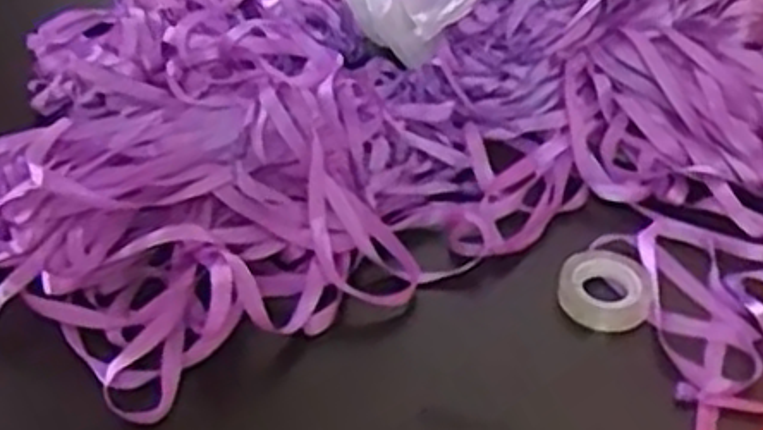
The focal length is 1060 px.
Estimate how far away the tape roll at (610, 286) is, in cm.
56.8
